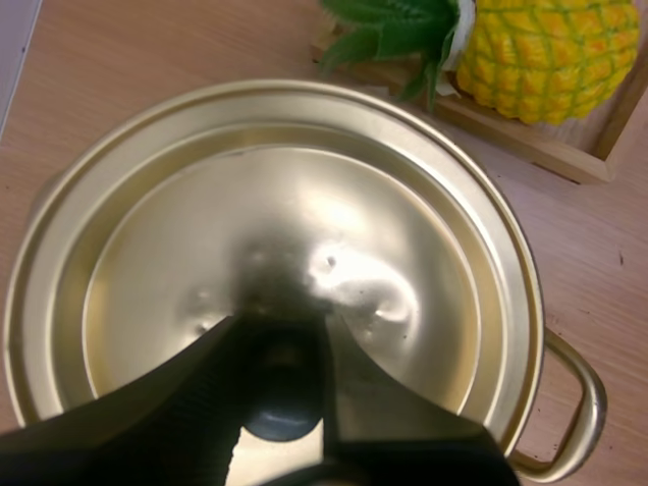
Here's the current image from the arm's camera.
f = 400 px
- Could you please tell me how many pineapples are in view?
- There is one pineapple in view.
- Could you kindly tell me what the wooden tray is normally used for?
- Holding or carrying items.
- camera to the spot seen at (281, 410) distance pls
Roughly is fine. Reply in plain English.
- Relative to the camera, the spot seen at (281, 410) sits at a depth of 11cm.
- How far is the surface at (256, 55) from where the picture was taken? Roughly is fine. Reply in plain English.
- Relative to the camera, the surface at (256, 55) sits at a depth of 21cm.
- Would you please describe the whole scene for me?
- A shiny, round, gold-coloured metal piece of cookware sits on a light wooden surface, with a looped handle visible at the lower right. A yellow pineapple with green leaves lies in a wooden tray at the top right. Dark gripper parts reach in from the bottom of the photo.
